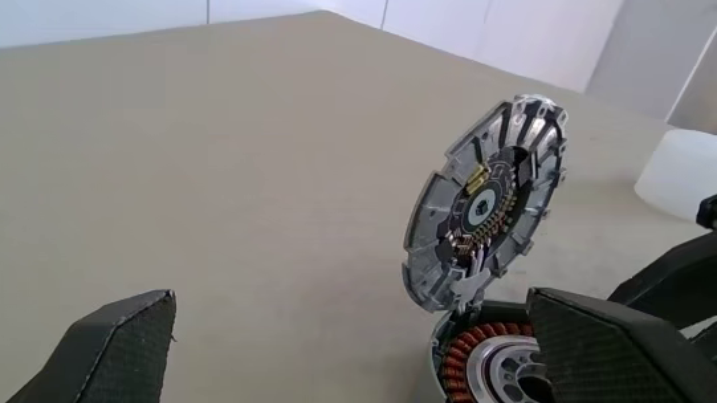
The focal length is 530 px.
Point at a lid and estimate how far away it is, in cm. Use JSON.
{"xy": [480, 211], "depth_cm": 18.5}
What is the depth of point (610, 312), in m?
0.079
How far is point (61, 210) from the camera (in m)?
0.280
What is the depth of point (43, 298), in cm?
22.4
